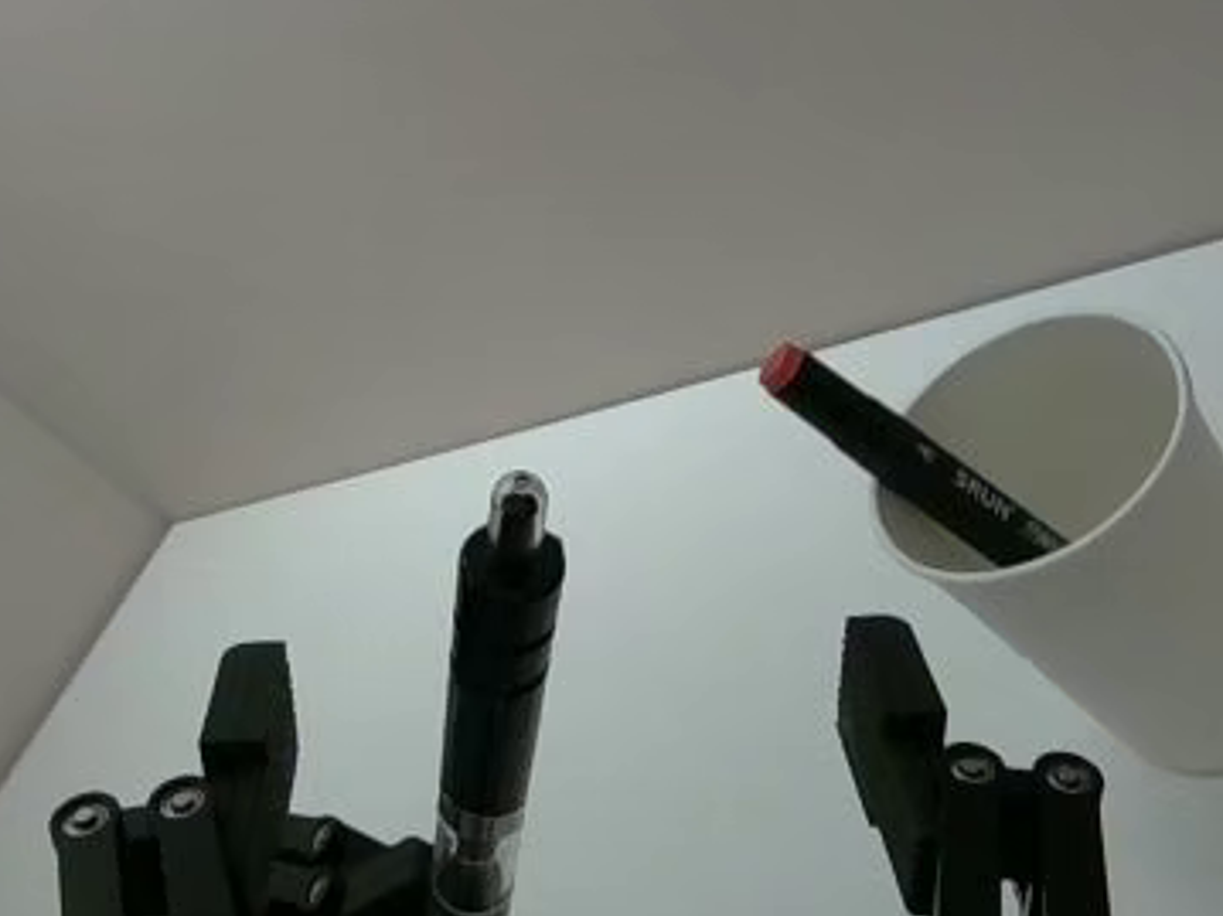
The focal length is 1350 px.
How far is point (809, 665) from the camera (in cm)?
51.0
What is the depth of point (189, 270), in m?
0.790
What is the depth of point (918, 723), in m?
0.146
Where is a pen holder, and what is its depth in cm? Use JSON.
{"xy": [1166, 618], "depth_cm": 32.5}
